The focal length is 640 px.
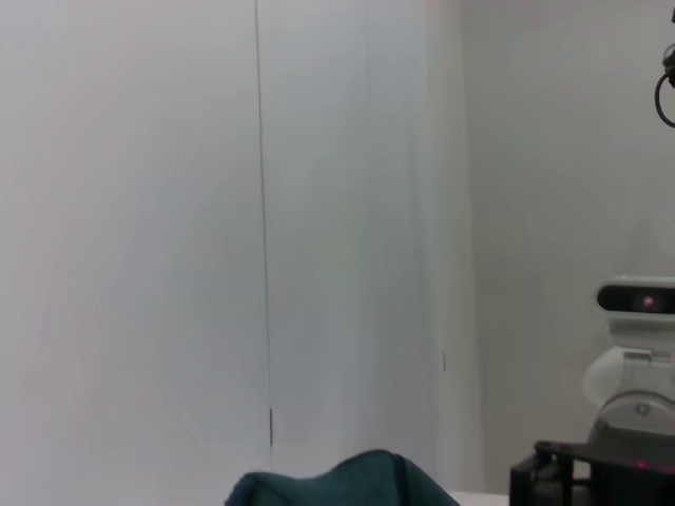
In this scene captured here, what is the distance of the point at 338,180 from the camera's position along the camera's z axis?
1.002m

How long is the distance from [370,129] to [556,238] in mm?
894

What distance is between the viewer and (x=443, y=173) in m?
1.598

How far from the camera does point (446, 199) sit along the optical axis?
1617 millimetres

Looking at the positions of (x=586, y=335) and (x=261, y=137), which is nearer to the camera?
(x=261, y=137)

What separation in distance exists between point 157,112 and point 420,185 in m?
0.862

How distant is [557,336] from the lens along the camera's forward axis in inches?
71.12

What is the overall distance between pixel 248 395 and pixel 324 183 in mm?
354

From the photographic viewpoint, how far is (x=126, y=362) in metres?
0.570

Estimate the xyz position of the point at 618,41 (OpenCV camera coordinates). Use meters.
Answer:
(0.784, -0.587, 1.769)

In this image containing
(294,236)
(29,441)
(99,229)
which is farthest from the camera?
(294,236)

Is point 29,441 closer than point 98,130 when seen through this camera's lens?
Yes

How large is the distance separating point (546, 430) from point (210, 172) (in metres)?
1.453

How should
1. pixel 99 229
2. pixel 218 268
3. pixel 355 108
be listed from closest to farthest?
1. pixel 99 229
2. pixel 218 268
3. pixel 355 108

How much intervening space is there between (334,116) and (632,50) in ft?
3.789

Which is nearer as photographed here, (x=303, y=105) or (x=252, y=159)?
(x=252, y=159)

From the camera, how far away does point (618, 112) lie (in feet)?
5.785

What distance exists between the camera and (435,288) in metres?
1.476

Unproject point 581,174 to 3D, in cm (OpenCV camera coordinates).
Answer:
(69.5, -22.7, 179.4)

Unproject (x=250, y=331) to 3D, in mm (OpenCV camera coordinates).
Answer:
(-94, 89, 754)

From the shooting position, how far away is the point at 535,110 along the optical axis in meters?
1.845

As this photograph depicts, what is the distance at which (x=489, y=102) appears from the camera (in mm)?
1894

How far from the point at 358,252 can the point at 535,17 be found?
3.848 feet
